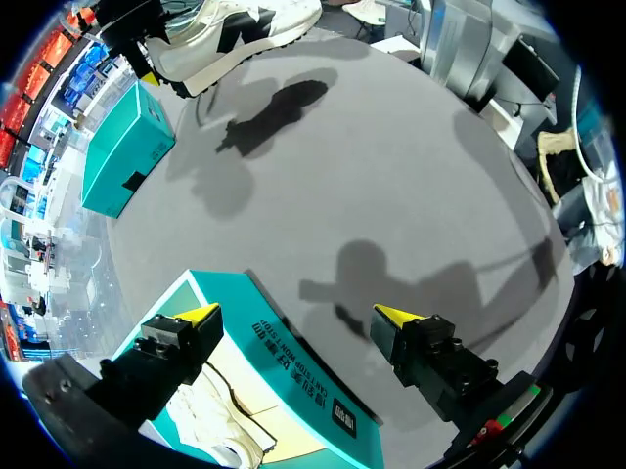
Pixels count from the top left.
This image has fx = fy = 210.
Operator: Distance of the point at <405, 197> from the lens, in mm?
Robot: 303 mm
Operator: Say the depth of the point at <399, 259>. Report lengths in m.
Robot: 0.287 m
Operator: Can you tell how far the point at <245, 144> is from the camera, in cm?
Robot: 37.4 cm
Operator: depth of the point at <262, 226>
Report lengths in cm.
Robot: 33.3 cm
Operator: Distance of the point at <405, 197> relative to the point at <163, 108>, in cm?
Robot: 77.0 cm
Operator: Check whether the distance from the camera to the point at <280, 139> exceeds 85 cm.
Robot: nope
